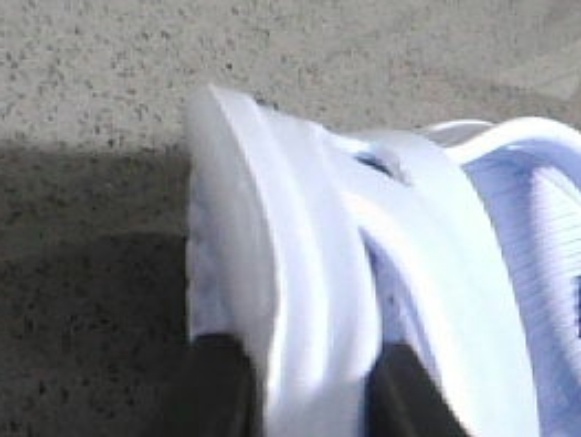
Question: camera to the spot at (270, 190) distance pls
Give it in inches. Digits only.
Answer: 4.6

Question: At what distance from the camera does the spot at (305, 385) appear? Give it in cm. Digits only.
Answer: 10.4

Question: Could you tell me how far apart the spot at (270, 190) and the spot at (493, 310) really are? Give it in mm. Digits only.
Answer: 66

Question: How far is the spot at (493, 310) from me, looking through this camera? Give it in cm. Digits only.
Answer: 17.0

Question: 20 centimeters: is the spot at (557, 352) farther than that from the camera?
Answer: Yes

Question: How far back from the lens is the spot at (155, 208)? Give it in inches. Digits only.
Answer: 12.2

